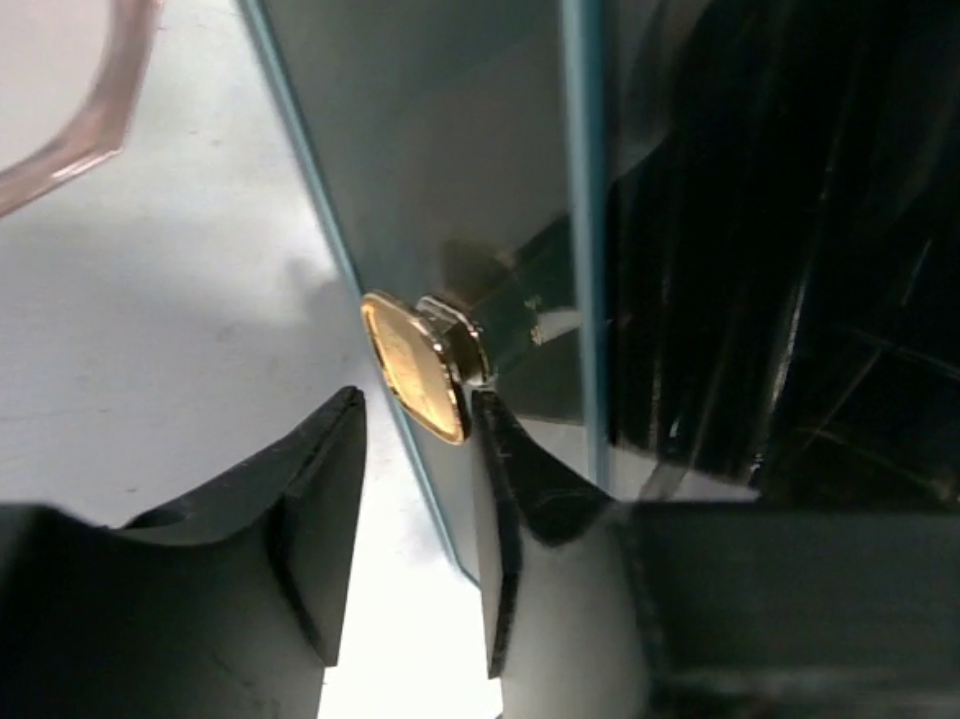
Taking leftward in the camera view as positive, is the sideways position of the pinkish jar seen at (2, 81) minus that of the gripper negative or positive?
positive
Tap the gold knob seen at (413, 367) on its right side, camera view. Does the gold knob seen at (413, 367) end up farther or closer, relative to the pinkish jar seen at (2, 81)?
closer
